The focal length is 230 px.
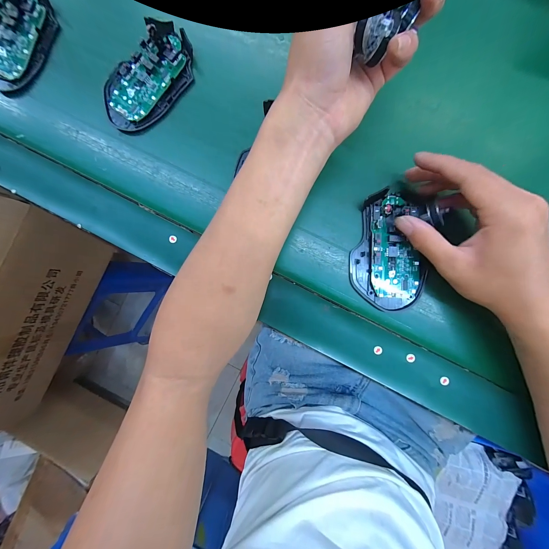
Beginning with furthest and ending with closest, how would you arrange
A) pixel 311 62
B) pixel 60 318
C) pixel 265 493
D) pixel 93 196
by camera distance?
pixel 60 318 > pixel 265 493 > pixel 93 196 > pixel 311 62

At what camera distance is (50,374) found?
21.78 inches

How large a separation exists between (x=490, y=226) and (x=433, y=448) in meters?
0.376

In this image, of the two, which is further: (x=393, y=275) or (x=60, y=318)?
(x=60, y=318)

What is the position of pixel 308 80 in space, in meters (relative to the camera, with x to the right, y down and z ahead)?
(0.021, -0.120, 0.145)

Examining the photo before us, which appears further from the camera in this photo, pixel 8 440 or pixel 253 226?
pixel 8 440

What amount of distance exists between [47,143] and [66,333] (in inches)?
18.18

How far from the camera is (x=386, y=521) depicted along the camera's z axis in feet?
0.837

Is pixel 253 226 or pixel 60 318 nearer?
pixel 253 226

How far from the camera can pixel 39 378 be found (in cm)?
52.8

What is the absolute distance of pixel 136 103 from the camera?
0.811 feet

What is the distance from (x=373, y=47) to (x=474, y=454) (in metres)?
0.844

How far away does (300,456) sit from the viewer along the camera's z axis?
0.314 meters

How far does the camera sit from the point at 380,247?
0.228m

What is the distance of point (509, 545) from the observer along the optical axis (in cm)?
55.6

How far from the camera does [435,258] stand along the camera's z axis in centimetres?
19.8

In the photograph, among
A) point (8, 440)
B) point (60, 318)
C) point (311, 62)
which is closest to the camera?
point (311, 62)

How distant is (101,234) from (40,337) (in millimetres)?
425

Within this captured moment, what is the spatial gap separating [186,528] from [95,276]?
55.5 cm

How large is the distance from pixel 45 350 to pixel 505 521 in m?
1.143

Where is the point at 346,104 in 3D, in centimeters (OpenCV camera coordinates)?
(5.0, -11.7, 16.1)

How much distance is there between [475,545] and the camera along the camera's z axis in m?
0.561

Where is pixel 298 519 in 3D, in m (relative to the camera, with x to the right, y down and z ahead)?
(0.025, 0.260, 0.247)
